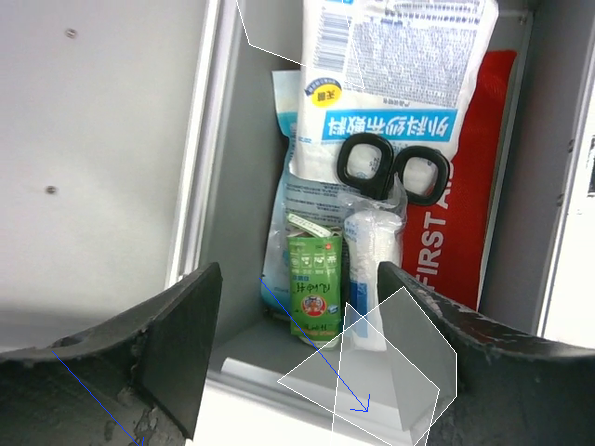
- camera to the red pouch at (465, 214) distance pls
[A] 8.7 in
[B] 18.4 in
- A
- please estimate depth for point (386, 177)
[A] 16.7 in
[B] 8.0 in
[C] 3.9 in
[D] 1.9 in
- B
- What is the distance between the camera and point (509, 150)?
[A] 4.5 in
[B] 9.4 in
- B
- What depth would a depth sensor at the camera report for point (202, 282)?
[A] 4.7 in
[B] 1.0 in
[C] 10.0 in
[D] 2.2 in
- A
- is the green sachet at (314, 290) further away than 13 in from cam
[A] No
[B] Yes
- A
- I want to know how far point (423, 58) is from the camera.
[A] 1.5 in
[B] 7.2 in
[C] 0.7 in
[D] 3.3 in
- B
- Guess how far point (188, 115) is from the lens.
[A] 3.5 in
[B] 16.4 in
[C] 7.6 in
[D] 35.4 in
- C
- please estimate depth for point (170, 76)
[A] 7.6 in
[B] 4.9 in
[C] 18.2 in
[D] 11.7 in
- A
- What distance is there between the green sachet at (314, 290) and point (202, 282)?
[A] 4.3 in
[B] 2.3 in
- A
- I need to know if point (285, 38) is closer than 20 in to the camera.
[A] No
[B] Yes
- B
